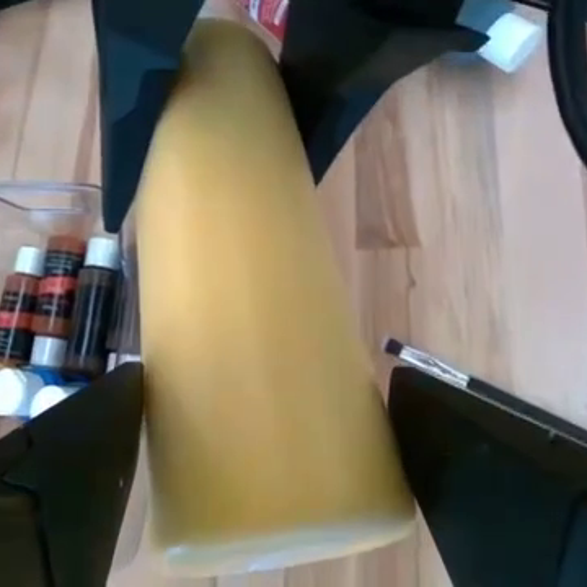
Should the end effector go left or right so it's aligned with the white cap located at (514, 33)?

right

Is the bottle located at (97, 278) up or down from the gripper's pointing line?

down

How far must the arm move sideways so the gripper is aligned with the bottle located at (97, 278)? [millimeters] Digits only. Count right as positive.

-100

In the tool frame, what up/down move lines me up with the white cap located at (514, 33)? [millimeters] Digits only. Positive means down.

-92

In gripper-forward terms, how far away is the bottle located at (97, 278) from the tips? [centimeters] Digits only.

26.9

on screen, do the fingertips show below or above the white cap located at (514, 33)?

below

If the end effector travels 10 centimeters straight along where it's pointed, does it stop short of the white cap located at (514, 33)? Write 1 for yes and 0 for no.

1

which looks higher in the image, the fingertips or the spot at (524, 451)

the fingertips

